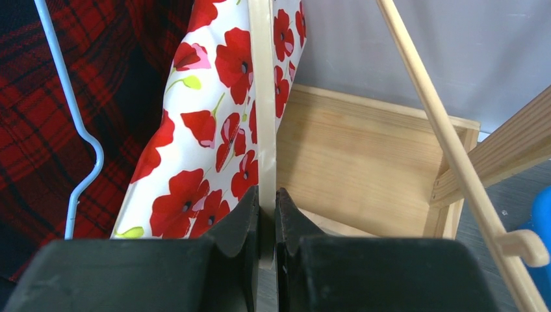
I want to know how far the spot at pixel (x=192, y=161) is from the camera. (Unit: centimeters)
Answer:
20.5 cm
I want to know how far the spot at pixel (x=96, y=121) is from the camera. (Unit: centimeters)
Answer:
18.4 cm
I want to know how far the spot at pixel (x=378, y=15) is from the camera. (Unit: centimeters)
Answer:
37.0 cm
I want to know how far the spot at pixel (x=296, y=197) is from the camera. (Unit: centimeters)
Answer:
50.9 cm
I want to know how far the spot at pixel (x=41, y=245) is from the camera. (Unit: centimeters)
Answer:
16.0 cm
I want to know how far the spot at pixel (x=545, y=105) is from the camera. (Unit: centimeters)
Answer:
18.7 cm
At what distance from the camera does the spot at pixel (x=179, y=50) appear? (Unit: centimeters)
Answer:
22.1 cm
